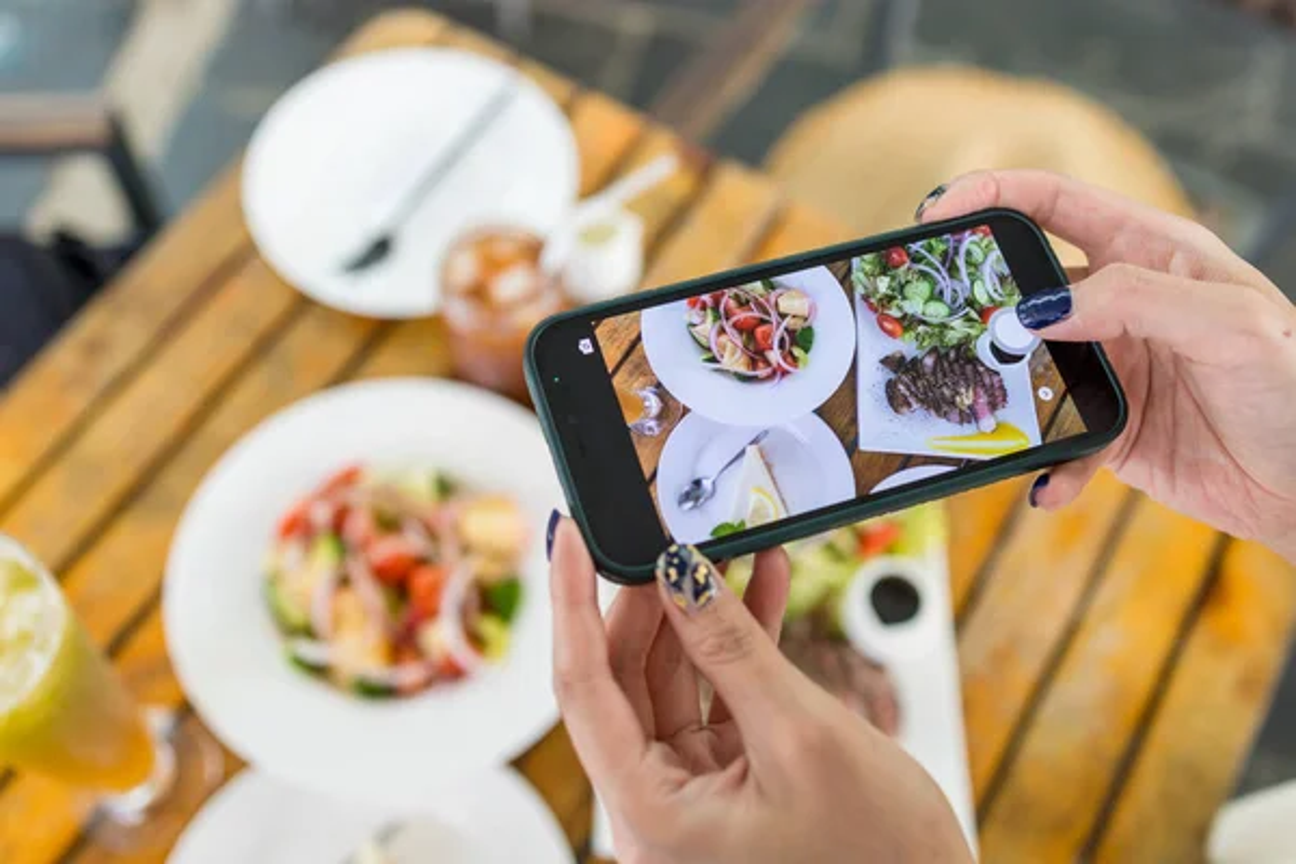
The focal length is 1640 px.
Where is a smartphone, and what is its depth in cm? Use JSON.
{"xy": [815, 392], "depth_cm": 42.8}
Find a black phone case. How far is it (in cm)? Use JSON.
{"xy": [858, 506], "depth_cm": 41.7}
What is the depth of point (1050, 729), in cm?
51.4
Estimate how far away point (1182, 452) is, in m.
0.49
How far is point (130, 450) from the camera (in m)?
0.53
